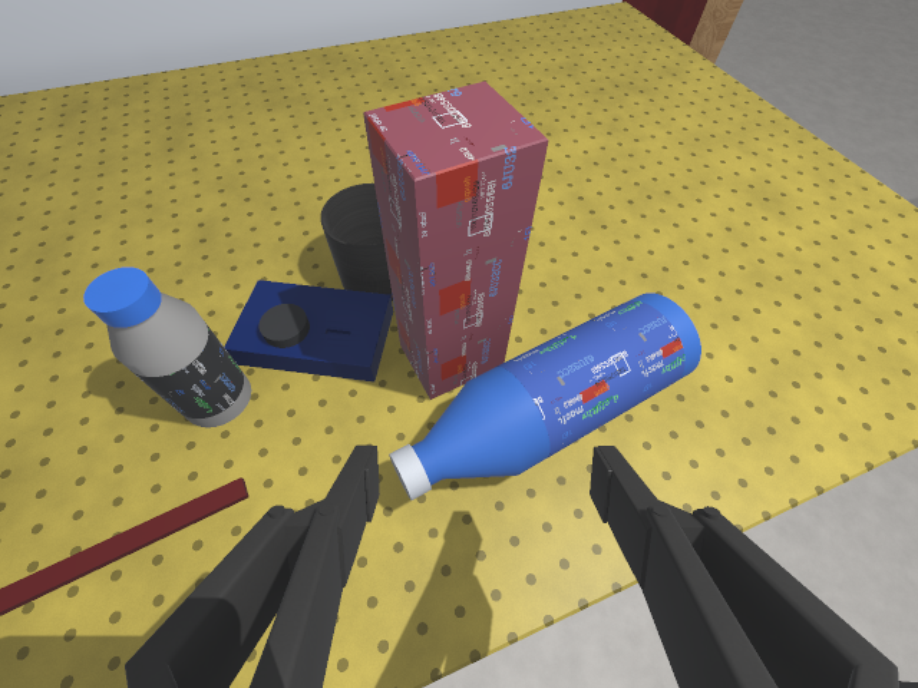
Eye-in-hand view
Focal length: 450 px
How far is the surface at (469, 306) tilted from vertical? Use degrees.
0

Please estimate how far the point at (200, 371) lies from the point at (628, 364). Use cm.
26.1

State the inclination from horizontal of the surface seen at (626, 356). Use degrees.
20

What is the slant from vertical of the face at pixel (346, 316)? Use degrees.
90

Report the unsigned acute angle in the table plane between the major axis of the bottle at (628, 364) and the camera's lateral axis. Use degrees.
30

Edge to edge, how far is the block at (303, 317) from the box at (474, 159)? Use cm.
1.3

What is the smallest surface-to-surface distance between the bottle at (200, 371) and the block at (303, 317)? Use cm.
0.4

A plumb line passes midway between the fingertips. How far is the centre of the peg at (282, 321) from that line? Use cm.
19.4

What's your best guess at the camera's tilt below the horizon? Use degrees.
56

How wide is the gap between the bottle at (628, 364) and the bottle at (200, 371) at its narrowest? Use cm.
12.0

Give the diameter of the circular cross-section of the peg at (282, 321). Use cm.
3.4

